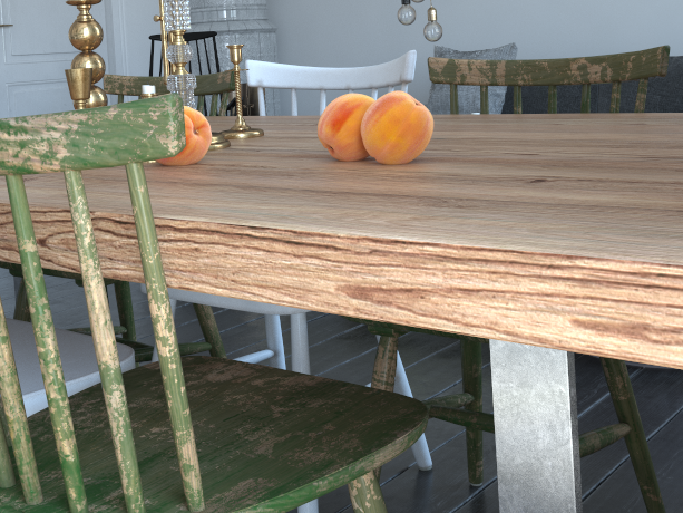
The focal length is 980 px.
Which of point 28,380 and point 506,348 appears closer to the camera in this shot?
point 506,348

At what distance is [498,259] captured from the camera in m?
0.66

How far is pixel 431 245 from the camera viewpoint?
0.69m

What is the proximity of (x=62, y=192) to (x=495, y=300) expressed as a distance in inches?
22.6

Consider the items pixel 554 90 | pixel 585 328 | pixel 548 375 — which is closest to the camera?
pixel 585 328

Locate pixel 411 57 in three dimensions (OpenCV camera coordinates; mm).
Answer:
(139, -386, 1894)

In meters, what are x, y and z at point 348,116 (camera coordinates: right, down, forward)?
(0.01, -0.17, 1.20)

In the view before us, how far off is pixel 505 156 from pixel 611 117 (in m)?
0.46

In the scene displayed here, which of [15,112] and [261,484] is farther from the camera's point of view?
[15,112]

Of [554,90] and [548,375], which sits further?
[554,90]

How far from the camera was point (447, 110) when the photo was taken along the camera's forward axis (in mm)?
5325

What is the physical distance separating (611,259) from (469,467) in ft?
4.72

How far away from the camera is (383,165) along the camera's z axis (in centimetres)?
117

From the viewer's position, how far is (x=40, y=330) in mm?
883

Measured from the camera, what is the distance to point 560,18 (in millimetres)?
5568

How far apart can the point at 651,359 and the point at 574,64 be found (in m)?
1.24

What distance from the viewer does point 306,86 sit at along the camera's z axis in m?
2.15

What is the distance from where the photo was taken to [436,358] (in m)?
2.77

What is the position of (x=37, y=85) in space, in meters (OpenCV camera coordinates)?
(-1.93, -1.07, 6.06)

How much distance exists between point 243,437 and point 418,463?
103 centimetres

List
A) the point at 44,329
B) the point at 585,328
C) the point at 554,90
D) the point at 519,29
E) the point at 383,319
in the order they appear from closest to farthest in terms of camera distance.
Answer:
the point at 585,328
the point at 383,319
the point at 44,329
the point at 554,90
the point at 519,29

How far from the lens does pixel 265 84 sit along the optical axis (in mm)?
2161

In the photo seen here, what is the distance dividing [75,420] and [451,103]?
98 centimetres
